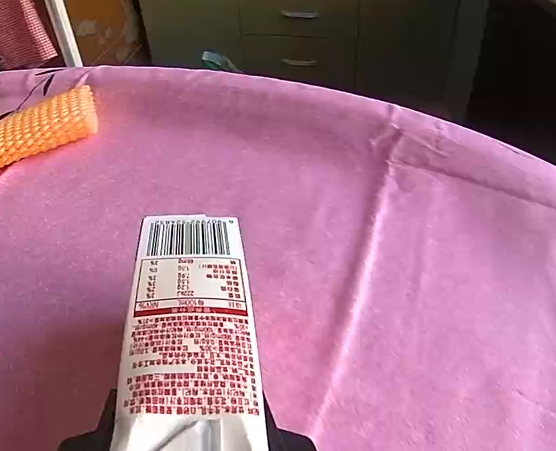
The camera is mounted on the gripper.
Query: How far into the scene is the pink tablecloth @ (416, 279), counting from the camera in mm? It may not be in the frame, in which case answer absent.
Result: 206 mm.
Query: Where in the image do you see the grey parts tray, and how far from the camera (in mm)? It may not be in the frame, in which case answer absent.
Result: absent
